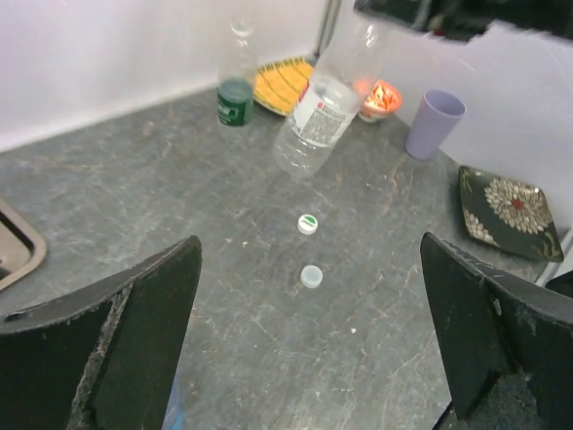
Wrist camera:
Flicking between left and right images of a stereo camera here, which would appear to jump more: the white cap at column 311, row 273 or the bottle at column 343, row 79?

the bottle

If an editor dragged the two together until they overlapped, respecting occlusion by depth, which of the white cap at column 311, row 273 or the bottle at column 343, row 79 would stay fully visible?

the bottle

